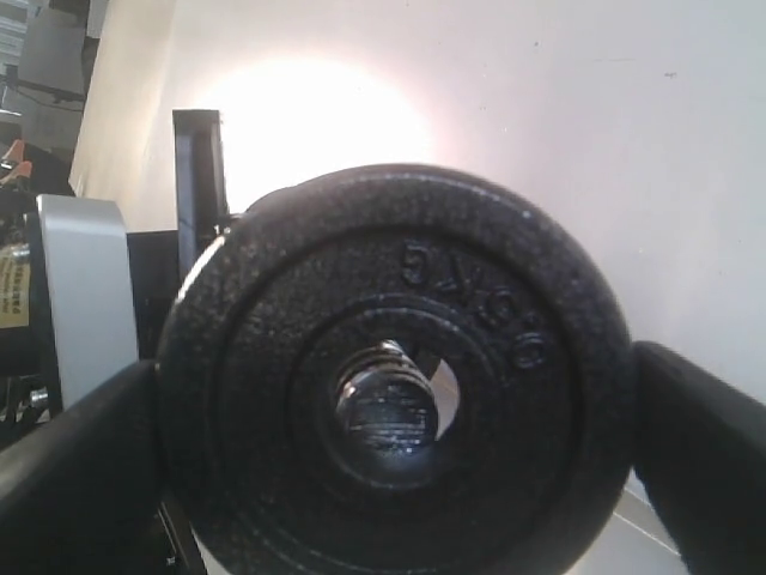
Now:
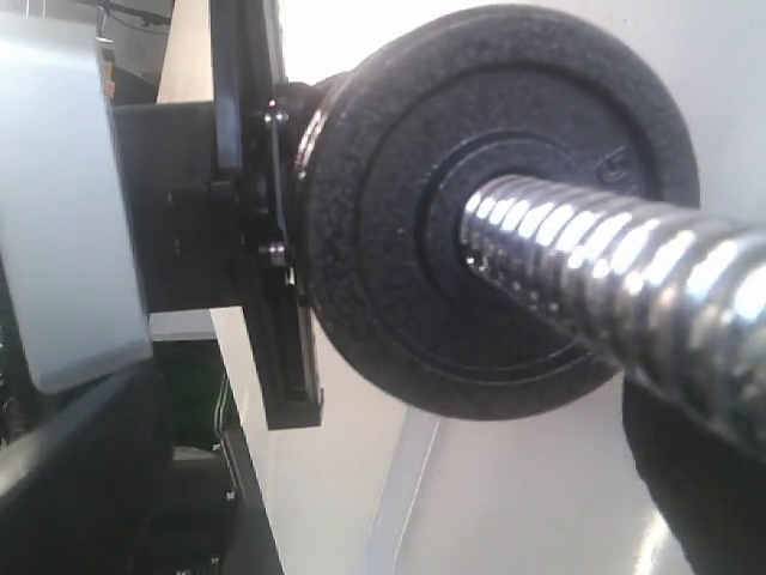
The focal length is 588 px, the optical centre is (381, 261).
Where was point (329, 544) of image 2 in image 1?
out of view
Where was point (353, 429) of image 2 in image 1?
hidden
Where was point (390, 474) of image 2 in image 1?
hidden
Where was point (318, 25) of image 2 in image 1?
[247, 128]
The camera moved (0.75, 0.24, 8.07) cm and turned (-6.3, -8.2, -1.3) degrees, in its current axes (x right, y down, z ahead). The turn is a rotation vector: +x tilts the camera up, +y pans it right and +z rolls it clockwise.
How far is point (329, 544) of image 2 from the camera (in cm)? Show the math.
Match in image 1: out of view, so can't triangulate
Estimated depth ≈ 36.5 cm
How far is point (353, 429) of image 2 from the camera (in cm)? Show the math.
Match in image 1: hidden, so can't triangulate
Estimated depth ≈ 35.5 cm
